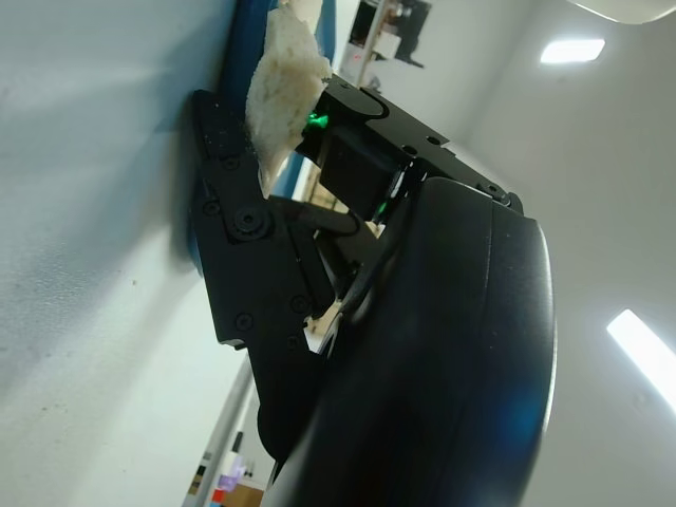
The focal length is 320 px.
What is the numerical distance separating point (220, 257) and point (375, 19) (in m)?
3.95

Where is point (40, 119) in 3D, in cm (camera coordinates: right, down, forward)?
(-5.3, -2.4, 5.7)

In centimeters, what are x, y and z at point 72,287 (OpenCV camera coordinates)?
(-6.6, 1.0, 8.1)

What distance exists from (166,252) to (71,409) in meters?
0.06

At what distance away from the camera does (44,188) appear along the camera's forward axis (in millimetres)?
63

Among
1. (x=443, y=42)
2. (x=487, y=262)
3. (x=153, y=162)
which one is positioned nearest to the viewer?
(x=487, y=262)

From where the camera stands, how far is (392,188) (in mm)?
95

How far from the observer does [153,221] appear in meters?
0.11

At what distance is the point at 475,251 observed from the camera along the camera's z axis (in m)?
0.06

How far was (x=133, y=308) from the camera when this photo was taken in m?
0.12

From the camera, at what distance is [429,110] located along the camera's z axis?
391.5cm

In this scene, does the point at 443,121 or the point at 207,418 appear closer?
the point at 207,418

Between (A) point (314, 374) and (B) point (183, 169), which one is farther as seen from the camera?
(B) point (183, 169)

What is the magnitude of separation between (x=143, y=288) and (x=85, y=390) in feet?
0.12

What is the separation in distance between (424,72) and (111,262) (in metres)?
4.36

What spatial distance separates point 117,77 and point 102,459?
0.15 m

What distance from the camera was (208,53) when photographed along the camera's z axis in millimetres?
106

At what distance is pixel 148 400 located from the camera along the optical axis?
16.5 cm

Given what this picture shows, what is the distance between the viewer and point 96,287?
0.300ft

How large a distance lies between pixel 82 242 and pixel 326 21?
0.693ft

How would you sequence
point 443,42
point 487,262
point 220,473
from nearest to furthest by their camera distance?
1. point 487,262
2. point 220,473
3. point 443,42

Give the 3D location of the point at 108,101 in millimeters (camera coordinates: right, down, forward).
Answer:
(-50, -33, 72)

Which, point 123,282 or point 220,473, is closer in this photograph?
point 123,282
